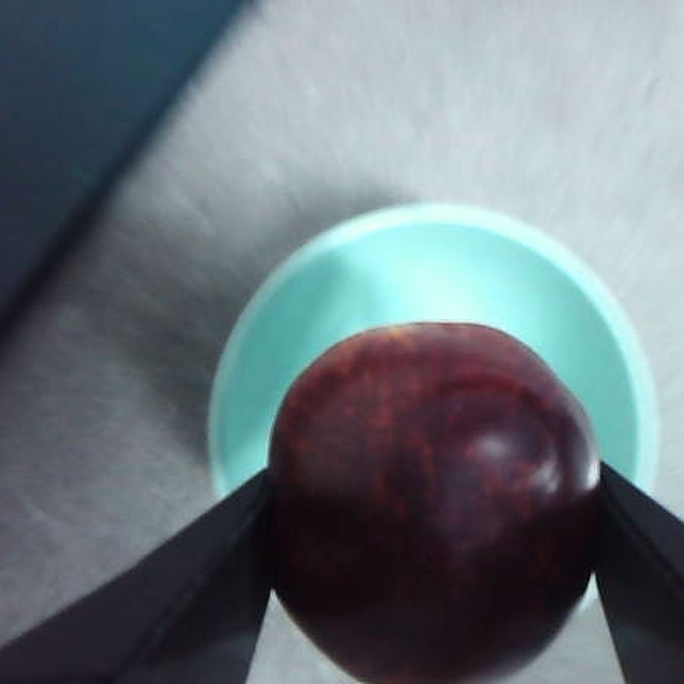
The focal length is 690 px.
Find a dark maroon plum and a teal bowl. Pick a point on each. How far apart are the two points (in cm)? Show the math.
Dark maroon plum: at (435, 471), depth ≈ 9.8 cm
Teal bowl: at (422, 260), depth ≈ 22.1 cm
Gap in the image plane ≈ 4.0 cm
Depth gap = 22.1 − 9.8 = 12.3 cm
Distance = √(gap in the image plane² + depth gap²) = √(4.0² + 12.3²) = 12.9 cm
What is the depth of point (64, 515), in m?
0.219
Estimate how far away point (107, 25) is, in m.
0.244
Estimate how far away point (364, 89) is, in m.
0.260
